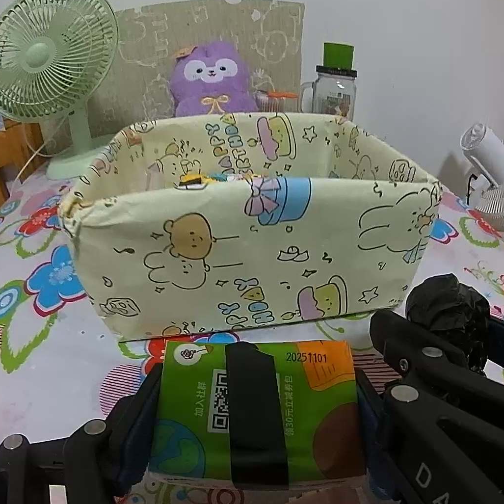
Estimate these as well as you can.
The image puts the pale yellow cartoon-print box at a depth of 143 mm.
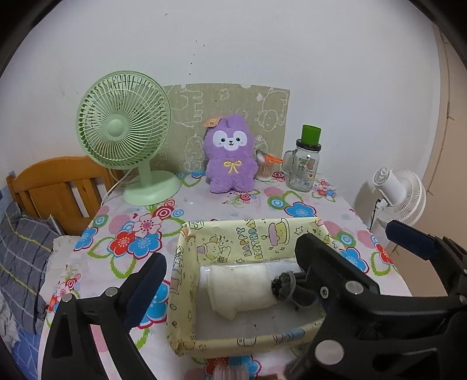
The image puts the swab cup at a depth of 517 mm.
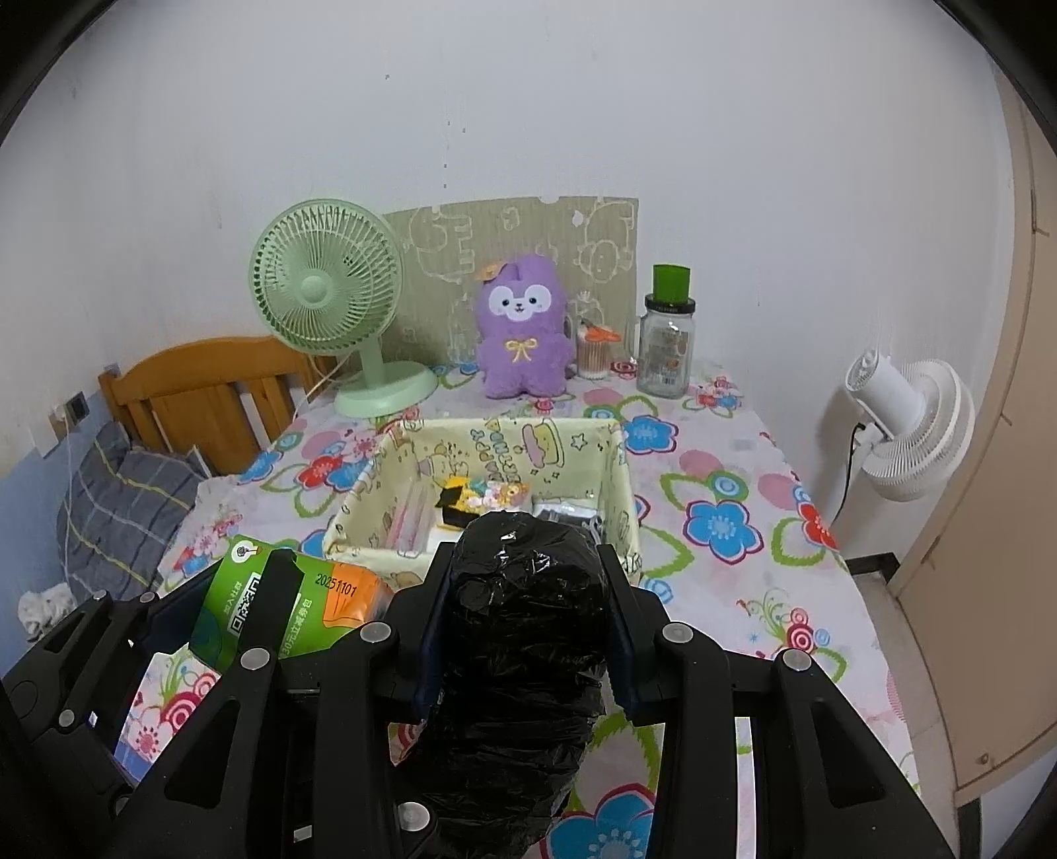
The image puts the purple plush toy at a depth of 553 mm.
